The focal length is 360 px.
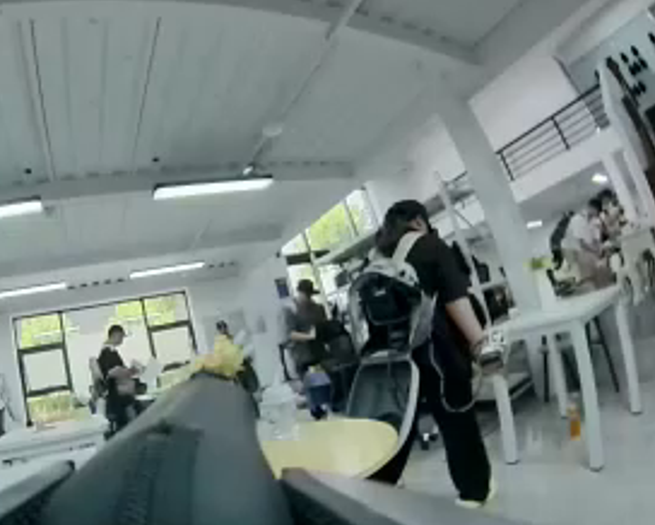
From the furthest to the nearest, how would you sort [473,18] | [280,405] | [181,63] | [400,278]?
1. [473,18]
2. [181,63]
3. [400,278]
4. [280,405]

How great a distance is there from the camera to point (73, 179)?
2846 mm

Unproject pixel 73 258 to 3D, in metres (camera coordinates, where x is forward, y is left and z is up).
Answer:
(4.248, 3.527, 0.103)

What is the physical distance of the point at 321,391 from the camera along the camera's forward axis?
3681 mm

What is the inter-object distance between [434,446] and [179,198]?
3676 millimetres

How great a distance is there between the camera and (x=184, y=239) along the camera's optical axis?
5.327 m

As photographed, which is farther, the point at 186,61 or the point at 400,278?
the point at 186,61

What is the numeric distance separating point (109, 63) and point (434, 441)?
11.770 ft

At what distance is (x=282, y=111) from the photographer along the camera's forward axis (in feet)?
10.853

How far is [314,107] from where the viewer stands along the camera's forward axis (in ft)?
11.299

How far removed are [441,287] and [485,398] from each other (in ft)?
6.603

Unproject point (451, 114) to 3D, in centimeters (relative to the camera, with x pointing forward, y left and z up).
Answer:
(364.2, -126.1, 141.5)

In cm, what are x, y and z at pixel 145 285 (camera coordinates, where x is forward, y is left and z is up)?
(520.8, 282.3, -34.8)

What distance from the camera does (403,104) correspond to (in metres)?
3.954

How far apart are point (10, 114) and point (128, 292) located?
3727 mm

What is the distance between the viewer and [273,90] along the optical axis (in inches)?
117.39

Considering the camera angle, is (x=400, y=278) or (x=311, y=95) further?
(x=311, y=95)

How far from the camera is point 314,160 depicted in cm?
451.5

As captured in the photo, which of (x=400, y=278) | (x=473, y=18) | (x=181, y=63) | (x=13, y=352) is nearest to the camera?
(x=400, y=278)

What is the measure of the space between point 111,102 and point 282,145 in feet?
6.479

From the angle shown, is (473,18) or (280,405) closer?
(280,405)

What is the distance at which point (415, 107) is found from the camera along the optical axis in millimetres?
3980

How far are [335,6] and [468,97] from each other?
5.720 feet
